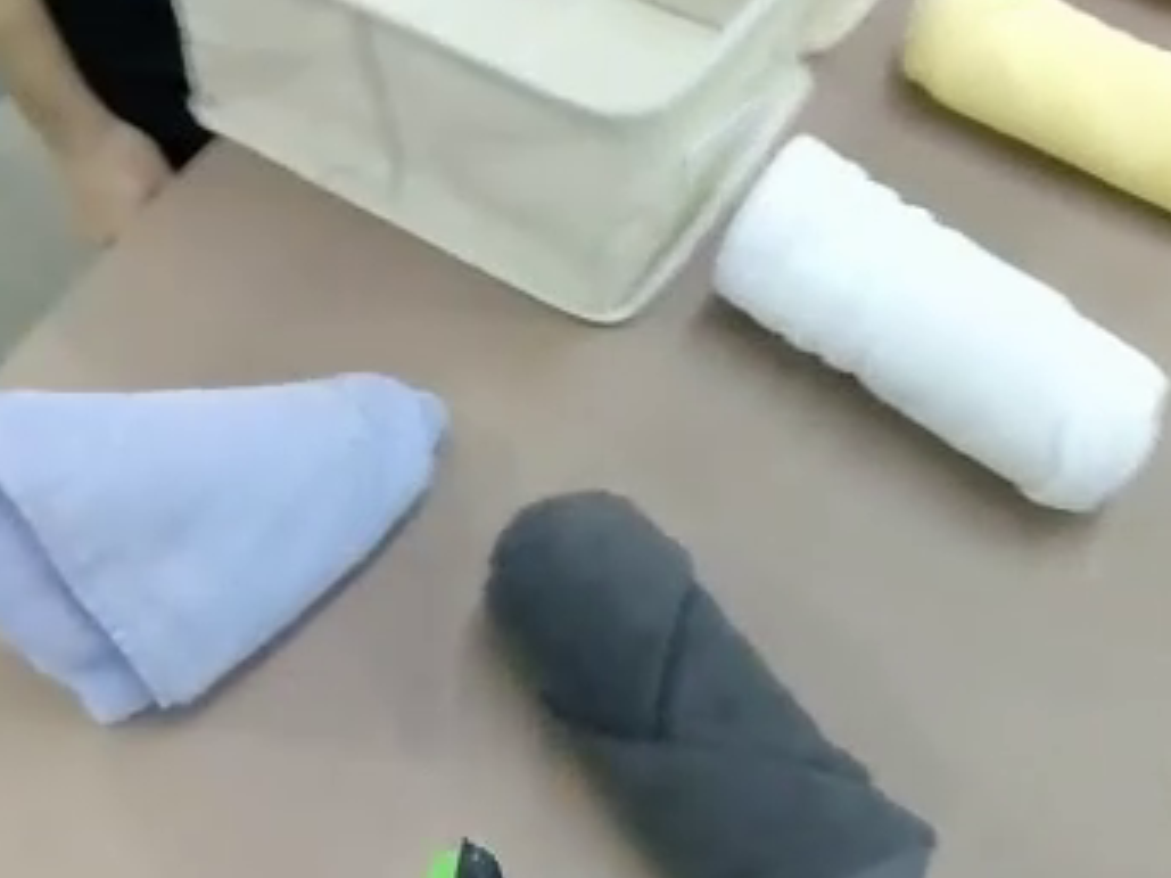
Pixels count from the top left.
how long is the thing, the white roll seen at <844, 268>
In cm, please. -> around 21.2 cm
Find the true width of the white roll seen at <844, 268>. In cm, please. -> around 8.1 cm
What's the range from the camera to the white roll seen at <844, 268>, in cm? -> around 53.6 cm
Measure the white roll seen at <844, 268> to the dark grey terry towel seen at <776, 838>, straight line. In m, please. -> around 0.251 m
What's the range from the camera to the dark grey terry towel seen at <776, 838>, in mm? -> around 419 mm
